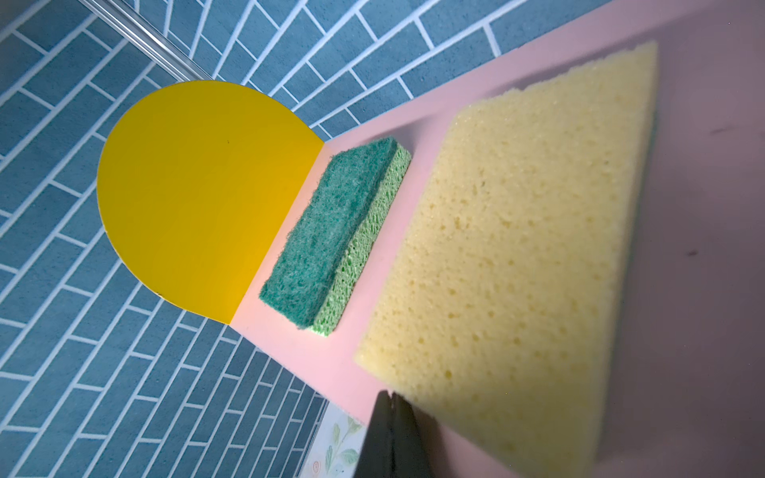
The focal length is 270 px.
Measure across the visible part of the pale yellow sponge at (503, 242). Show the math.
Physical size ≈ 12.1 cm
Opposite edges: (470, 439), (530, 86)
Apparent size = √((530 - 470)² + (439 - 86)²) = 358 px
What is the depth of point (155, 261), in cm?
20.6
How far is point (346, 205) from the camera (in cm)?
16.0
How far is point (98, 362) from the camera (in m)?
0.45
